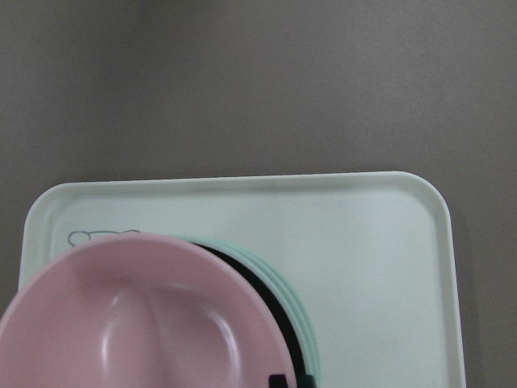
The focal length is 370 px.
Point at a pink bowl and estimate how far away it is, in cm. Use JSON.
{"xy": [145, 322], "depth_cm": 21.8}
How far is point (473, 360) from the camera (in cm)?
24.1
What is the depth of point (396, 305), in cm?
25.1
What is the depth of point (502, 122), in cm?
26.5
